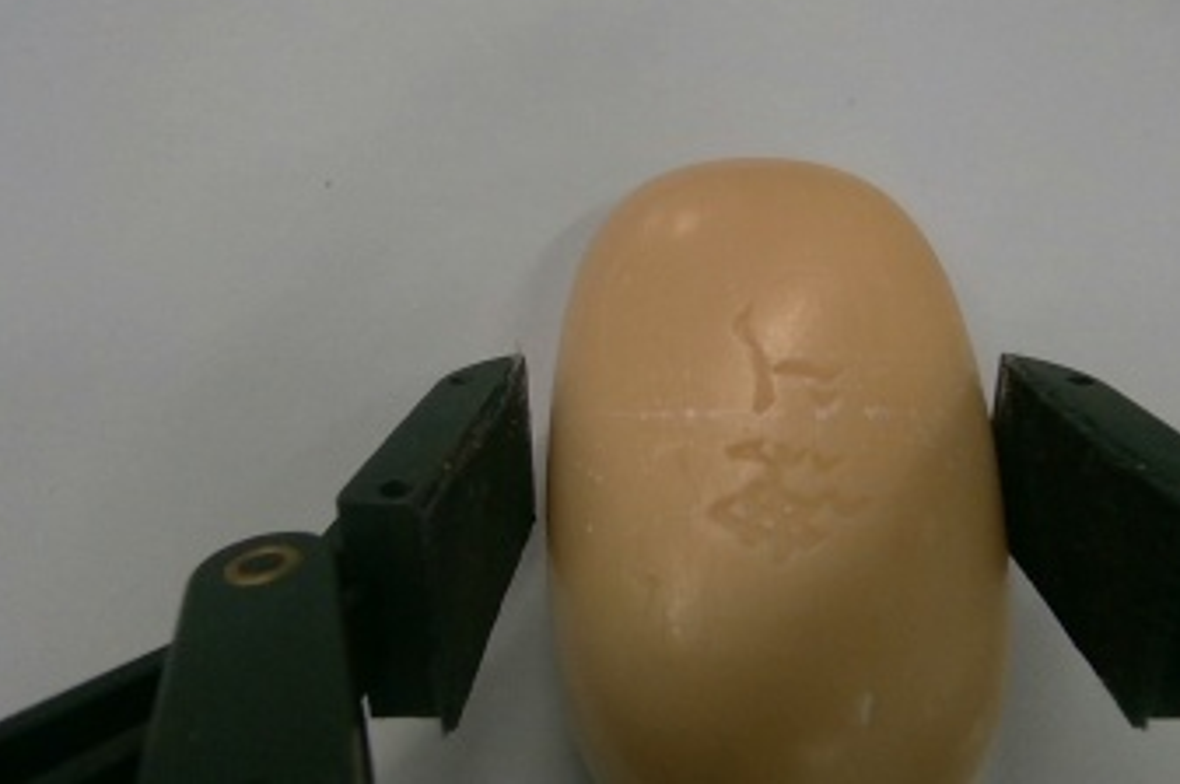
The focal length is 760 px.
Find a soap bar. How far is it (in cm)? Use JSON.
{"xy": [779, 561], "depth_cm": 7.5}
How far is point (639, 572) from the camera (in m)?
0.075
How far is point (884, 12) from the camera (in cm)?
14.8
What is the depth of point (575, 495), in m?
0.081
